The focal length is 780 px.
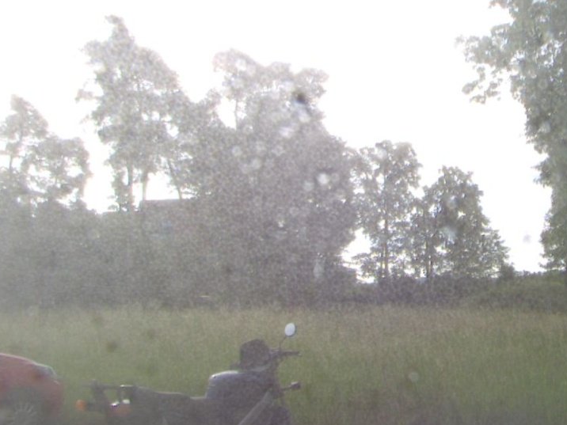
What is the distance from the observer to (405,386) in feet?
24.4

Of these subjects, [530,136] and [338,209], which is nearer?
[530,136]

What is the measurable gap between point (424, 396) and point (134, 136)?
46.0 meters

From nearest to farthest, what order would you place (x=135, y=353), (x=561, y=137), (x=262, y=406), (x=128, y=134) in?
1. (x=262, y=406)
2. (x=135, y=353)
3. (x=561, y=137)
4. (x=128, y=134)

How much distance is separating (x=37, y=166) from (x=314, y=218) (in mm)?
37648

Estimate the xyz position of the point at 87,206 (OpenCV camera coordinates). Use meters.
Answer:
(-18.37, -0.37, 77.89)

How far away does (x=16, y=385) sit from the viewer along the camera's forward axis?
8687 mm

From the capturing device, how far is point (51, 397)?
9064 millimetres

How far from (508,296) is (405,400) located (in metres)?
67.4

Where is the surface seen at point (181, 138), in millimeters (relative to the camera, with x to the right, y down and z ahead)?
(-8676, -6160, 71706)

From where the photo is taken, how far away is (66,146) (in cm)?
8001

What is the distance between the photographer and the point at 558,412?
639 centimetres

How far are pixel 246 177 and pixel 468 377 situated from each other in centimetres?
5063

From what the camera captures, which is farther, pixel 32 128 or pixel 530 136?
pixel 32 128

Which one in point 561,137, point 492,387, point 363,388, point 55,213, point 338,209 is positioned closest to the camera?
point 492,387

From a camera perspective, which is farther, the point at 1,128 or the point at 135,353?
the point at 1,128

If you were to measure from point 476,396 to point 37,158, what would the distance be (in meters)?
78.2

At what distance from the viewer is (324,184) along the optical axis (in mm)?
58634

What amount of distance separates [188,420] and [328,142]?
49680 millimetres

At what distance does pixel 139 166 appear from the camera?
6133 centimetres

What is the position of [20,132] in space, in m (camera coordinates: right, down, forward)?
(-25.58, -7.30, 82.44)

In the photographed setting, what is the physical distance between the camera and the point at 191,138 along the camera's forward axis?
197ft

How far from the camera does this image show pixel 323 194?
5705 cm
